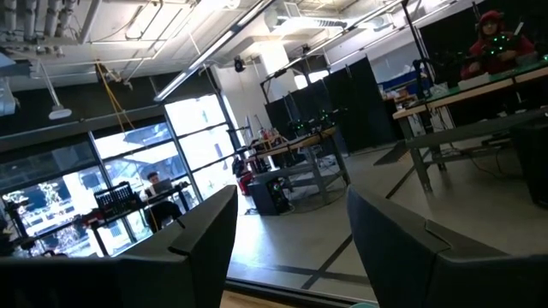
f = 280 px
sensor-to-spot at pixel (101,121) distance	15.9 feet.
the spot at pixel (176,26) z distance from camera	13.7 feet.
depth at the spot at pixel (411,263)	0.2 feet.
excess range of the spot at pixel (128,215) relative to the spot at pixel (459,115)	4.6 feet.
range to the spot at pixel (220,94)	18.9 feet.
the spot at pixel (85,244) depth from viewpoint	13.2 feet.
